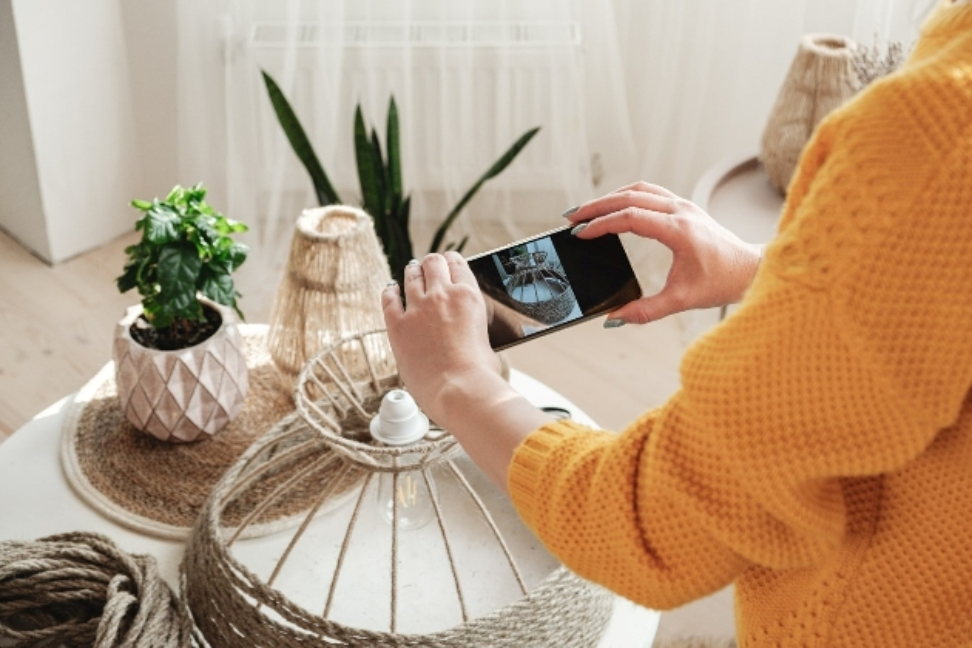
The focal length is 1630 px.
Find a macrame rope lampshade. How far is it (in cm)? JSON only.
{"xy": [327, 287], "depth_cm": 180.9}
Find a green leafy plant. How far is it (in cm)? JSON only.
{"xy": [380, 178], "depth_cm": 224.5}
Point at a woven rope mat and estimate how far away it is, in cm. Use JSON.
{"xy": [181, 469], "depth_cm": 172.2}
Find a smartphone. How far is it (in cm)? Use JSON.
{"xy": [551, 284], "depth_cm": 142.9}
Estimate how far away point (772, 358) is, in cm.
104.6
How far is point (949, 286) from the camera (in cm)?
102.4
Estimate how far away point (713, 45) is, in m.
2.59
